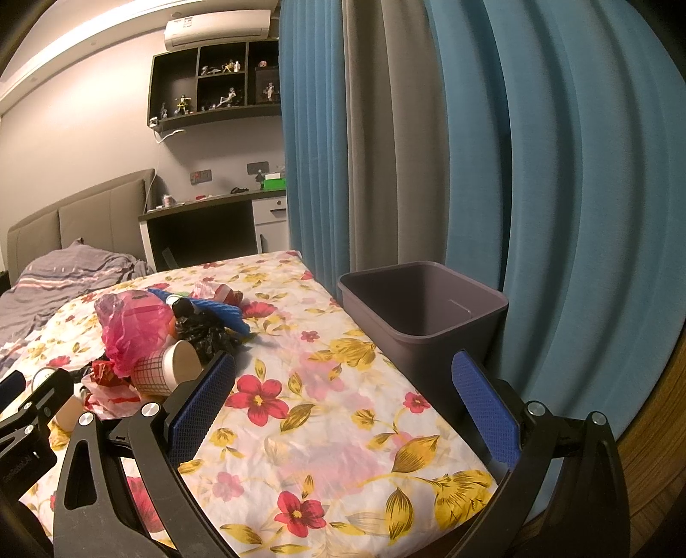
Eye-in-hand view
Who is nearer to the camera, the spot at pixel (355,473) or the spot at pixel (526,175)?
The spot at pixel (355,473) is closer to the camera.
Who is nearer to the camera, the spot at pixel (294,450) or the spot at pixel (334,477)?
The spot at pixel (334,477) is closer to the camera.
Who is nearer to the camera, the spot at pixel (301,59) or the spot at pixel (428,170)?
The spot at pixel (428,170) is closer to the camera.
What depth would a depth sensor at the camera report for the spot at pixel (266,295) (cm)?
I'd say 51.2 cm.
How far is the spot at pixel (266,295) away from the spot at pixel (334,477) (cm)?
My estimate is 38.8 cm.
I'd like to know the distance between the spot at pixel (294,450) and the spot at pixel (301,59). I need it in cm.
About 132.8 cm.
